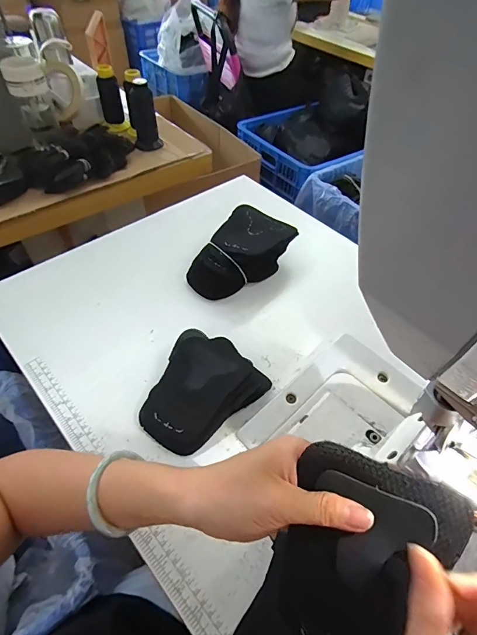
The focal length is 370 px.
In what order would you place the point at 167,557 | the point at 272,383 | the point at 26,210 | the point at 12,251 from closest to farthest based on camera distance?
the point at 167,557 → the point at 272,383 → the point at 26,210 → the point at 12,251

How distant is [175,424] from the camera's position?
15.99 inches

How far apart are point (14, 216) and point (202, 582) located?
2.023ft

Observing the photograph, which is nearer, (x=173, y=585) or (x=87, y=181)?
(x=173, y=585)

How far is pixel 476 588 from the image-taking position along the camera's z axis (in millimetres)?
192

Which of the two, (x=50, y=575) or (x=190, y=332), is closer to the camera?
(x=190, y=332)

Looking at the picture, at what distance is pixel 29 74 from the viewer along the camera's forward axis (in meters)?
0.63

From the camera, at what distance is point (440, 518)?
0.692 feet

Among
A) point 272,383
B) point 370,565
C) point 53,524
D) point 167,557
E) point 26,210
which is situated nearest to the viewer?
point 370,565

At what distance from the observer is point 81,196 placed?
671 mm

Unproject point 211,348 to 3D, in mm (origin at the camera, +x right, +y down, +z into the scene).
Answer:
(-34, 39, 464)

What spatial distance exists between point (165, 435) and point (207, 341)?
12.8cm

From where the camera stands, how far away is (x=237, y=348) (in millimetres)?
489

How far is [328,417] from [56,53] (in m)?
0.93

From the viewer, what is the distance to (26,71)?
2.060 ft

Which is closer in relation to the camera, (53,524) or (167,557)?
(53,524)

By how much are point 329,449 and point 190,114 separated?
1.40 meters

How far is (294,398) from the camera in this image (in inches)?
17.30

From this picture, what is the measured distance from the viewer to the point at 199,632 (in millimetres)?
310

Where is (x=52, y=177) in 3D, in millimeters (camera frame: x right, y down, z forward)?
(-335, -253, 658)

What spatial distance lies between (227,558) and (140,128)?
0.76 m

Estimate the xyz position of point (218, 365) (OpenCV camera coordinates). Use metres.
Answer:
(-0.024, 0.058, 0.443)

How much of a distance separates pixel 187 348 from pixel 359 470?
27.6cm
